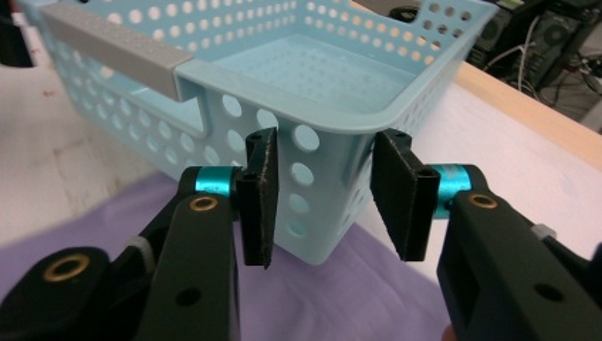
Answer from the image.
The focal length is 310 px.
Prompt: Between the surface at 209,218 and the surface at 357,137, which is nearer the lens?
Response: surface at 209,218

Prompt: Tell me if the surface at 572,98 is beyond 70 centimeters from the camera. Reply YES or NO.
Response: YES.

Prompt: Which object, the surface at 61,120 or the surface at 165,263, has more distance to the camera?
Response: surface at 61,120

